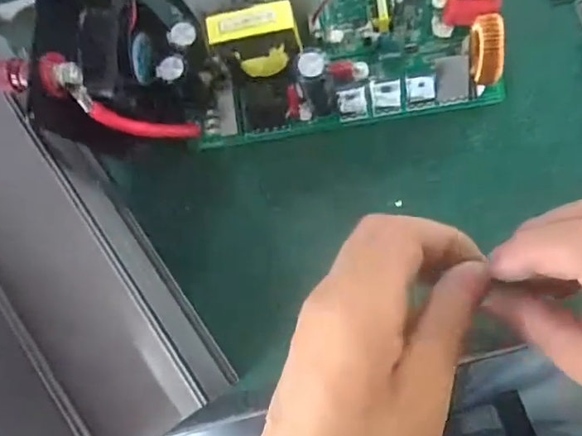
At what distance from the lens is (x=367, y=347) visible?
0.189 m

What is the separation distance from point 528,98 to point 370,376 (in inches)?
7.91

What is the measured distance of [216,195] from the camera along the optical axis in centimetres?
31.7

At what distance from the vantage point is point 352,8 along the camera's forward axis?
0.317 m

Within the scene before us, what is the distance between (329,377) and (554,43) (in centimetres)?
24.0

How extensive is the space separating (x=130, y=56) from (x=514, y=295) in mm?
219

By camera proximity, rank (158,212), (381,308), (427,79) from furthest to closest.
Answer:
(158,212) > (427,79) > (381,308)

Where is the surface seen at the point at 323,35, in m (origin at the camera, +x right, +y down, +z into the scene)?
(0.019, -0.106, 0.309)

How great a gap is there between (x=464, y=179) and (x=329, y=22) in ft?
0.404

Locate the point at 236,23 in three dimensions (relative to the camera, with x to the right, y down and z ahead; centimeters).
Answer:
(-2.7, -9.8, 27.1)

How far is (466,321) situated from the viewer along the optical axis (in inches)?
8.00

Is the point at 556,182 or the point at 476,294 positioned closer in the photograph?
the point at 476,294

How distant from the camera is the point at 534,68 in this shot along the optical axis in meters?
0.301

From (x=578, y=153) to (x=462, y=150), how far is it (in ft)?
0.216

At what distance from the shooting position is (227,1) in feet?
0.929

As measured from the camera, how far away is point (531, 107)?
11.75 inches

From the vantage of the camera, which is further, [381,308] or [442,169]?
[442,169]

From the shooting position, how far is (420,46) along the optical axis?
1.012 ft

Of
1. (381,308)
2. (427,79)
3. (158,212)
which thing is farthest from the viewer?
(158,212)

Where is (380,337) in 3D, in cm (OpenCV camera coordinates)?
(3.3, 4.4, 19.0)

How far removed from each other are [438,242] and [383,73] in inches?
5.43

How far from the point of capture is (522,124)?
299mm
